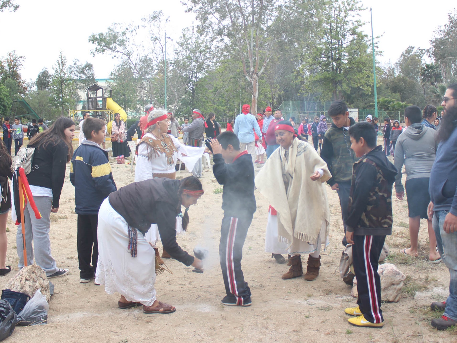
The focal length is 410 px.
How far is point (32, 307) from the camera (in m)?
3.67
